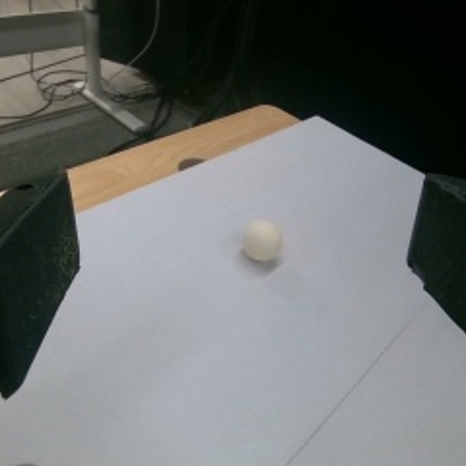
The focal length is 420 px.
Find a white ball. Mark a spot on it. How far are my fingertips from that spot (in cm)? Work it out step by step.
Where the fingertips would meet: pixel (235, 214), depth ≈ 10.8 cm
White ball: pixel (261, 235), depth ≈ 39.9 cm
Forward = object depth − fingertip depth = 39.9 − 10.8 = 29.1 cm
Right of the fingertips ≈ 3.7 cm
Down from the fingertips ≈ 0.7 cm
Total distance = √(forward² + right² + down²) = √(29.1² + 3.7² + 0.7²) = 29.3 cm
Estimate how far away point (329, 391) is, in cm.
32.5
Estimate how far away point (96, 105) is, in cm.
201.5
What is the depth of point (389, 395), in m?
0.33
